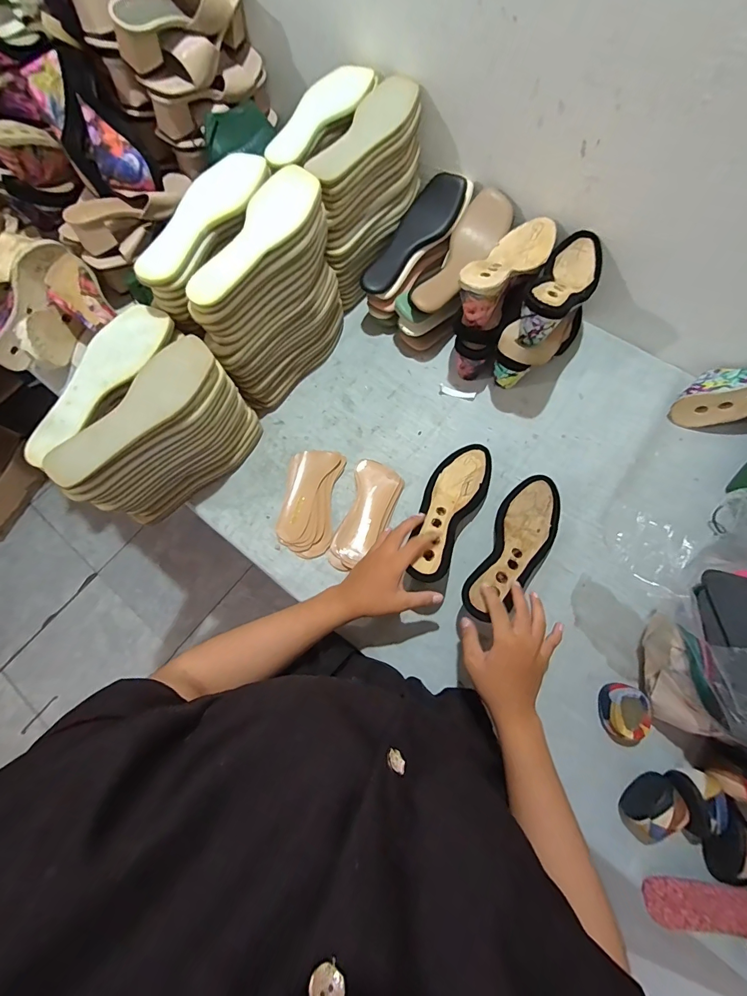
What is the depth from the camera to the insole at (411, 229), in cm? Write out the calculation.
Edge pixels: (460, 175), (377, 296)
True span parallel to the image plane: about 24.7 cm
Apparent span = sqrt((460 - 377)^2 + (296 - 175)^2) = 147 px
Focal length: about 410 px
Depth = focal length * true span / apparent span = 410 * 24.7 / 147 = 68.9 cm
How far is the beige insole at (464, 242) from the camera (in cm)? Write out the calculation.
Edge pixels: (504, 194), (425, 313)
True span parallel to the image plane: about 22.7 cm
Apparent span = sqrt((504 - 425)^2 + (313 - 194)^2) = 143 px
Depth = focal length * true span / apparent span = 410 * 22.7 / 143 = 65.1 cm
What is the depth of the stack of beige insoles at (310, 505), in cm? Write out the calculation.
Edge pixels: (322, 450), (302, 558)
True span parallel to the image plane: about 17.2 cm
Apparent span = sqrt((322 - 302)^2 + (558 - 450)^2) = 110 px
Depth = focal length * true span / apparent span = 410 * 17.2 / 110 = 64.1 cm
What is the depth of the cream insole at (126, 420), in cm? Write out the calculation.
Edge pixels: (58, 486), (207, 347)
True span parallel to the image plane: about 25.2 cm
Apparent span = sqrt((207 - 58)^2 + (486 - 347)^2) = 204 px
Depth = focal length * true span / apparent span = 410 * 25.2 / 204 = 50.6 cm
